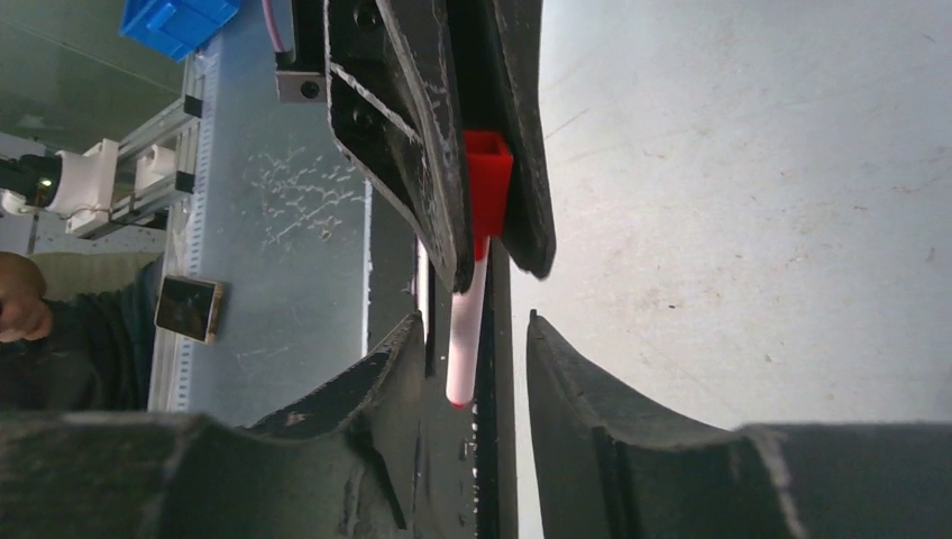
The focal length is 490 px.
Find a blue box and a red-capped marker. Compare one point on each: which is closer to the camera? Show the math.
Blue box: at (173, 25), depth ≈ 71.4 cm
Red-capped marker: at (487, 152), depth ≈ 11.9 cm
Comparison: 11.9 < 71.4
Answer: red-capped marker
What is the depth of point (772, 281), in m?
0.273
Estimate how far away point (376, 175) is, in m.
0.144
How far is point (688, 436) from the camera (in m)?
0.063
